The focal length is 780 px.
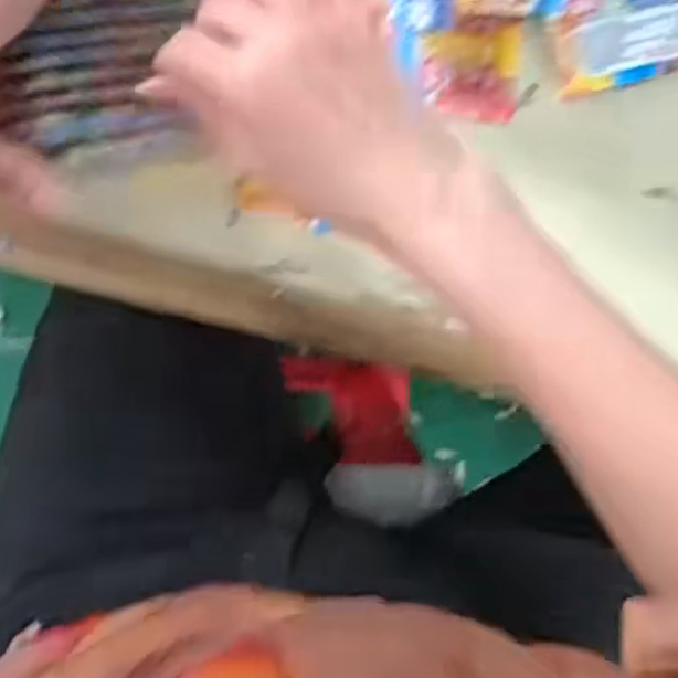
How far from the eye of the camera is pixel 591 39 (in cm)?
44.7

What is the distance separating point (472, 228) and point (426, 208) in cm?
1.9

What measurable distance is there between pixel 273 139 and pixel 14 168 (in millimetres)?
119

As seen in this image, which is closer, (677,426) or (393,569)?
(677,426)

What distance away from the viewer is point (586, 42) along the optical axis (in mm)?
448

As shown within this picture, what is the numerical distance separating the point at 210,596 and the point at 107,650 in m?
0.060

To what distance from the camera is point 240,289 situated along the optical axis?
43.1 centimetres

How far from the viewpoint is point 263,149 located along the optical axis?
0.277 metres

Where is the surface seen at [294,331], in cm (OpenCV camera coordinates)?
(-2.4, -0.5, 42.8)

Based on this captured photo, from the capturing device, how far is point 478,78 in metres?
0.441

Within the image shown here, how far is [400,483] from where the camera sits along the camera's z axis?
0.586 metres

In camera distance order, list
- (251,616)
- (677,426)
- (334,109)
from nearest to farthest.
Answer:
(334,109) < (677,426) < (251,616)

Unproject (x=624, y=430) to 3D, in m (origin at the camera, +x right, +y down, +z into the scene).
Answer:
(0.109, 0.034, 0.306)

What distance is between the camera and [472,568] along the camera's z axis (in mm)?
485

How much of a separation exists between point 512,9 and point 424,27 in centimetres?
5.2

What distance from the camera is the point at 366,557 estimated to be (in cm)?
48.2

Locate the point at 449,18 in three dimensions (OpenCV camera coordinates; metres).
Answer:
(0.065, -0.188, 0.441)

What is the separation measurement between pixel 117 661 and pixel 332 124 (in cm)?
20.3

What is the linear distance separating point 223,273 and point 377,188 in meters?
0.169

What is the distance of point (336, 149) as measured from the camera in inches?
10.86

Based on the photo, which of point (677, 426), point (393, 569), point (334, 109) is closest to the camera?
point (334, 109)

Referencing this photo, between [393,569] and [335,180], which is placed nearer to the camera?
[335,180]
